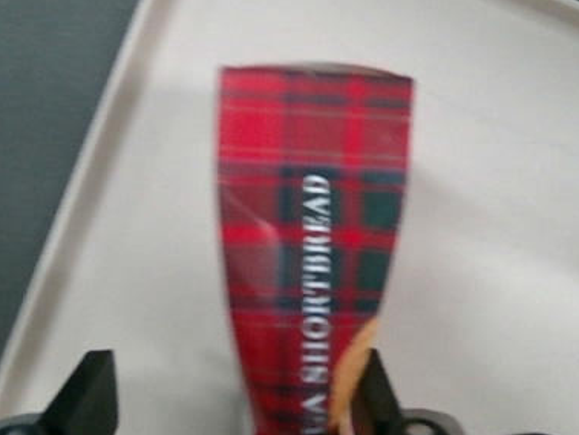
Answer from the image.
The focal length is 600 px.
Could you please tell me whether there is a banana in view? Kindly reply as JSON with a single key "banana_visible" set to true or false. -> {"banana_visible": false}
Give me the depth of the smooth cream-white plastic tray near (572, 199). (Unit: millimetres) -> 228 mm.
How far are the smooth cream-white plastic tray near (572, 199) and point (213, 32) from each other? (Unit: millimetres) -> 149 mm.
Which one is deeper in the image, point (431, 97) or point (346, 402)? -> Point (431, 97).
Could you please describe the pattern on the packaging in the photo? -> The packaging has a tartan plaid pattern, mostly red with dark green and dark blue.
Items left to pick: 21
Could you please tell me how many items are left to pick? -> There are 21 items left to pick.
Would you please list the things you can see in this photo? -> I can see a shortbread packet, a whitish tray, a dark grey surface and parts of a black gripper.
